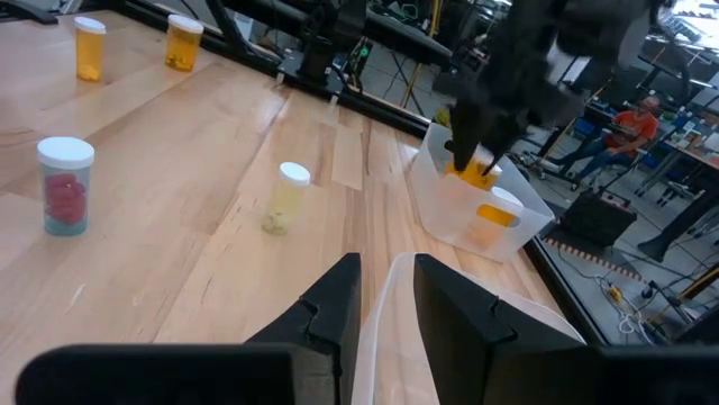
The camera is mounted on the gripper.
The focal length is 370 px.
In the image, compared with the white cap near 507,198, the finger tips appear lower.
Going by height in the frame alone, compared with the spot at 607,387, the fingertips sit higher.
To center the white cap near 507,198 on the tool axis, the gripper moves 166 mm right and 88 mm down.
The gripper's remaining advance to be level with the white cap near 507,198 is 307 mm.
